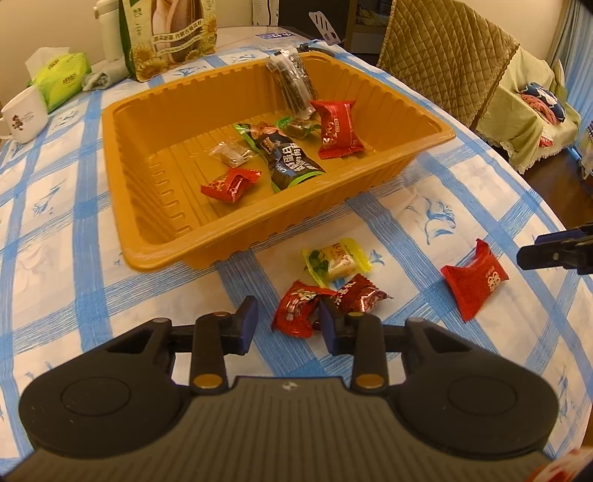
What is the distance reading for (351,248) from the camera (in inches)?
7.86

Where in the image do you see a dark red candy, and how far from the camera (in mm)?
(297, 313), 160 mm

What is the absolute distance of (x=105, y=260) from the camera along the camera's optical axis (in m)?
0.188

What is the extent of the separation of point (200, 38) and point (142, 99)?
32.1 centimetres

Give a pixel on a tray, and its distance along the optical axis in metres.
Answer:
(156, 256), 0.118 metres

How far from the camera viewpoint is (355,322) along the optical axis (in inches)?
3.75

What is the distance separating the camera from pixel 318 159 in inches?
10.47

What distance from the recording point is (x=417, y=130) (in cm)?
23.5

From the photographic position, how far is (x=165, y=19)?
33.5cm

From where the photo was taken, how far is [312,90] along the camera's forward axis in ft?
0.973

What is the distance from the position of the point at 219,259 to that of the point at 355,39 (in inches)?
132.32

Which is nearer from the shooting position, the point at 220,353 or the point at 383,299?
the point at 220,353

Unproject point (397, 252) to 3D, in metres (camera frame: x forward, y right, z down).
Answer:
(0.207, 0.085, 0.014)

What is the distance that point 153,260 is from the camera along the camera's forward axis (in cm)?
11.6

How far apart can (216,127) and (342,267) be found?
0.698 ft

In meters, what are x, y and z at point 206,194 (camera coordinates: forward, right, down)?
(0.215, -0.067, -0.033)

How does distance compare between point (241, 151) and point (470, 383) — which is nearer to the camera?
point (470, 383)

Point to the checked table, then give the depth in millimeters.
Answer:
(426, 230), 222 millimeters

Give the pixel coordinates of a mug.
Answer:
(24, 117)

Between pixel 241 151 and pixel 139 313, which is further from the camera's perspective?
pixel 241 151

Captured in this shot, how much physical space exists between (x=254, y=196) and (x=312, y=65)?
20.4 cm
